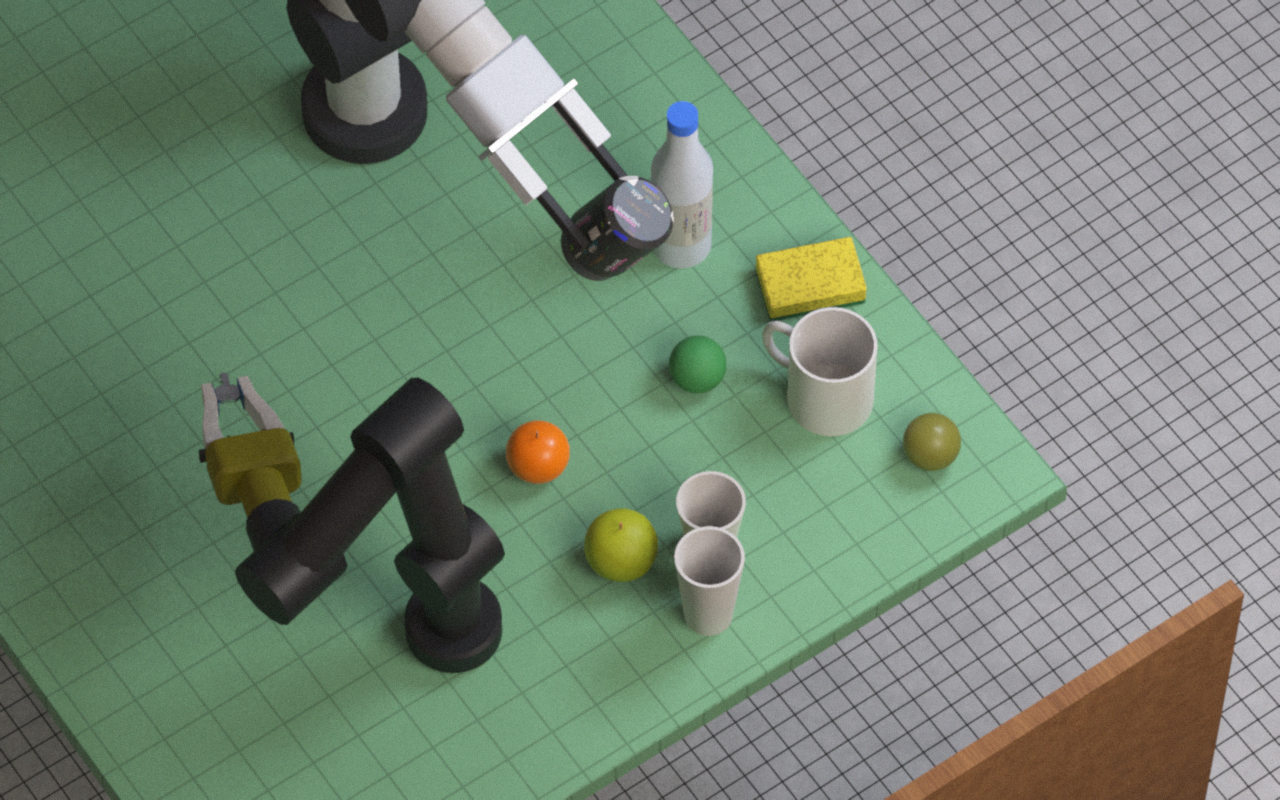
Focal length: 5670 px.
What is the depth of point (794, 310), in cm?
557.6
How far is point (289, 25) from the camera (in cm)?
576.6
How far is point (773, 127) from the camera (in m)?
6.498
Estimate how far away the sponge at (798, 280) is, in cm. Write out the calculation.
Physical span ≈ 10.0 cm
Edges: (761, 288), (860, 269)
Apparent span = √((860 - 761)² + (288 - 269)²) = 101 px
Distance = focal length · physical span / apparent span = 5670 · 10.0 / 101 = 561.4 cm
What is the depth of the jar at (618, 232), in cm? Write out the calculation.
Physical span ≈ 7.0 cm
Edges: (593, 199), (639, 259)
Apparent span = √((639 - 593)² + (259 - 199)²) = 76 px
Distance = focal length · physical span / apparent span = 5670 · 7.0 / 76 = 522.2 cm
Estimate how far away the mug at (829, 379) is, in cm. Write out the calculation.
Physical span ≈ 12.5 cm
Edges: (812, 312), (844, 434)
Apparent span = √((844 - 812)² + (434 - 312)²) = 126 px
Distance = focal length · physical span / apparent span = 5670 · 12.5 / 126 = 562.5 cm
